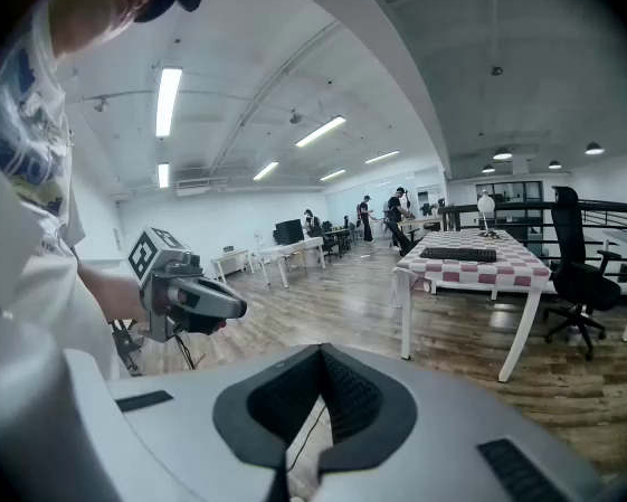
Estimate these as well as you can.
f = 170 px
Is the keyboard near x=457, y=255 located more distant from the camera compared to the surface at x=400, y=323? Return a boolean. false
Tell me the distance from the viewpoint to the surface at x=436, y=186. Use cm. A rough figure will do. ~509 centimetres
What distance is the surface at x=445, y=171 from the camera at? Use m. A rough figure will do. ~4.86 metres
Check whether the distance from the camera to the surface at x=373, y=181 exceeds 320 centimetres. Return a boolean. true
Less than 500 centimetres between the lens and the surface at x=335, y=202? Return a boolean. false
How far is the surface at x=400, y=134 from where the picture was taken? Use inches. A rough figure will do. ~194 inches
